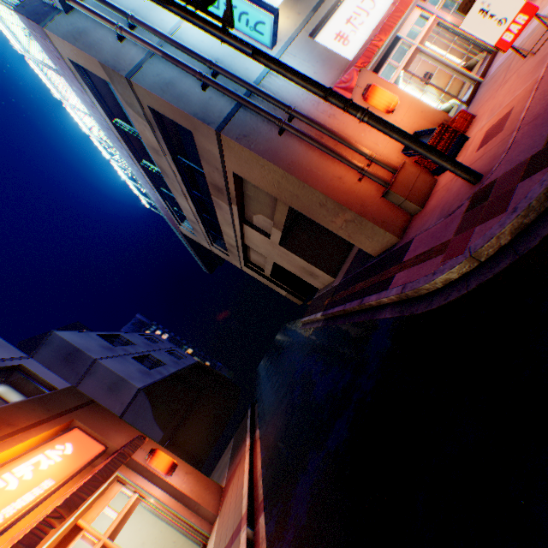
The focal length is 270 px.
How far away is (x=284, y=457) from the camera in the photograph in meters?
6.62

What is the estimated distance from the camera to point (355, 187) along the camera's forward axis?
24.5ft

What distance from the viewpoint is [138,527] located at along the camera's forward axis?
25.7 ft

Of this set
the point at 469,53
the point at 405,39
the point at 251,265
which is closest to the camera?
the point at 405,39

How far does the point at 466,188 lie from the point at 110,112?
12.4 metres

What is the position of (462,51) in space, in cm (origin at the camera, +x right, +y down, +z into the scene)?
(735, -865, 1066)

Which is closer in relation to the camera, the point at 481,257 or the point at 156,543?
the point at 481,257

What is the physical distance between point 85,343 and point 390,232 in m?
17.9

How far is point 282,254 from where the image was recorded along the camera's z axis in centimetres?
1464

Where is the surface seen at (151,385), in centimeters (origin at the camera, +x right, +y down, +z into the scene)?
(-733, 672, 1647)

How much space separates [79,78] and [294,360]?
43.7ft

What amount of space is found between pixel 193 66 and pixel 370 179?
6.05m

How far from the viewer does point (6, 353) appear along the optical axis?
9.71 metres

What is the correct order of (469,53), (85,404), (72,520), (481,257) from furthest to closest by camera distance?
(469,53) > (85,404) > (72,520) > (481,257)

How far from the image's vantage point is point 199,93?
7738 mm

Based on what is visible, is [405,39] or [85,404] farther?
[85,404]

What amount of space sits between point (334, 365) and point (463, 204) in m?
4.61

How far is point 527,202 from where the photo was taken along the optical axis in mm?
3334

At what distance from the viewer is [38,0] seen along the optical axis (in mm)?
8055

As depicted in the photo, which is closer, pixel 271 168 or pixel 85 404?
pixel 271 168

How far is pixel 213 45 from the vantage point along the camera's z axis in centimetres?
813

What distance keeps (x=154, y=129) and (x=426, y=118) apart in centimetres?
880

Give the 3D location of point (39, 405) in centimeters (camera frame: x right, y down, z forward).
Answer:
(-704, 395, 823)
